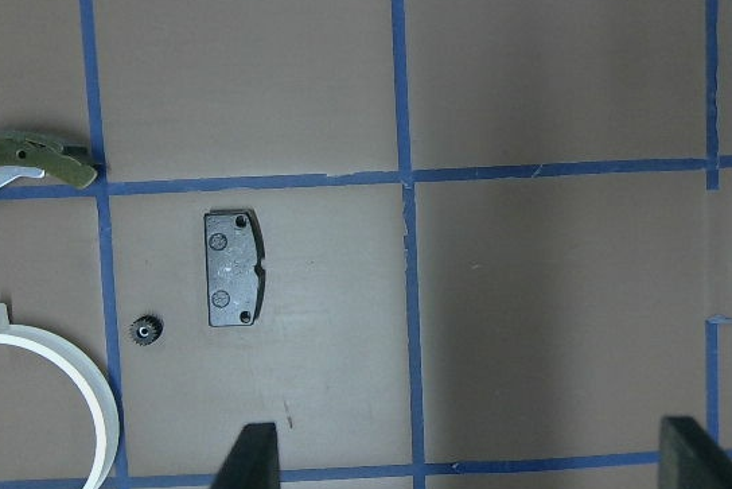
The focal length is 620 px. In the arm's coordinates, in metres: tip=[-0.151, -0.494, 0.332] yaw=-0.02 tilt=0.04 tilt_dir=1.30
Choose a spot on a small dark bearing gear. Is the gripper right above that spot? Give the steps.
Small dark bearing gear: pixel (145, 330)
Where the gripper would land: (428, 253)
Offset right in the image ≈ -0.224 m
Offset up in the image ≈ -0.058 m
Image right, in the arm's axes = (cos(yaw), sin(yaw)) = (cos(-0.02), sin(-0.02)) = (1.000, -0.020)
Image up, in the arm's axes = (-sin(yaw), cos(yaw)) = (0.020, 1.000)
Move = offset right × image right + offset up × image up = -0.224 × (1.000, -0.020) + (-0.058) × (0.020, 1.000) = (-0.225, -0.054) m
Target = tip + move = (-0.151, -0.494) + (-0.225, -0.054) = (-0.376, -0.548) m
Distance to move = √((-0.225)² + (-0.054)²) = 0.231 m
Lined up (within 0.02 m)? 0.231 ≥ 0.02, so no
